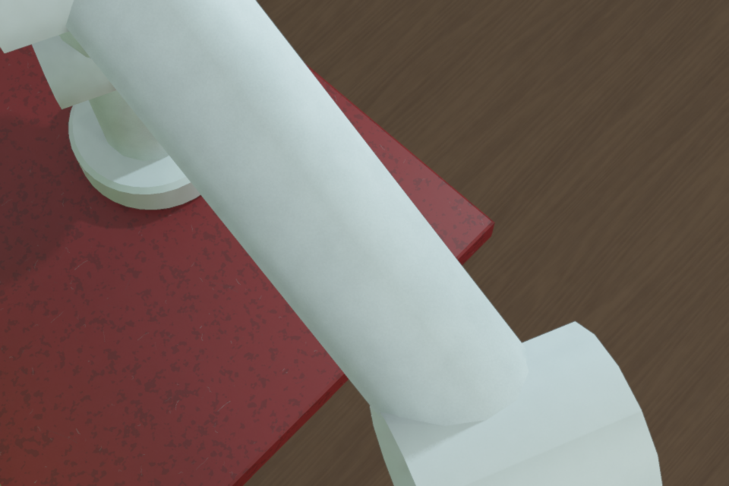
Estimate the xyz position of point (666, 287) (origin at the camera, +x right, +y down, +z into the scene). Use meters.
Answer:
(0.488, 0.072, 1.811)

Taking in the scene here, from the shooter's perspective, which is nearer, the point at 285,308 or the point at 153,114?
the point at 153,114

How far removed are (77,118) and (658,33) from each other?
4.584 ft

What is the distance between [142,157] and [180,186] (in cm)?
3.5

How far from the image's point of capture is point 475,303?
0.491 meters

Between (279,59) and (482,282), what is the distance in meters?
1.368

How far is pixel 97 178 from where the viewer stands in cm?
83.2

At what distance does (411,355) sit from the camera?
477 mm

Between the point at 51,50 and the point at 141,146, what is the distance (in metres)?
0.149

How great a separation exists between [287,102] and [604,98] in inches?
61.37

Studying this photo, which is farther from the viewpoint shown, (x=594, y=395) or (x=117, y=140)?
(x=117, y=140)

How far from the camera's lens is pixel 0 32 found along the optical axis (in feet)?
1.508

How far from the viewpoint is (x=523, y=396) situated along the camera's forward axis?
0.486m

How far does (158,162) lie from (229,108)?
0.386 metres

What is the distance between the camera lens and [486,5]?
202.3cm

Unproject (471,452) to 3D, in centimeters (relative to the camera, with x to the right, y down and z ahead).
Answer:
(4.5, 8.9, 47.4)

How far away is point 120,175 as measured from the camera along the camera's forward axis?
2.722 ft

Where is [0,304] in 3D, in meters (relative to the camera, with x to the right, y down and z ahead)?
(-0.269, 0.046, 0.827)

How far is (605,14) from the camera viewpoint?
201.5cm

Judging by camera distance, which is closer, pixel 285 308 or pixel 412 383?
pixel 412 383

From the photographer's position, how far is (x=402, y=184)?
34.06 inches
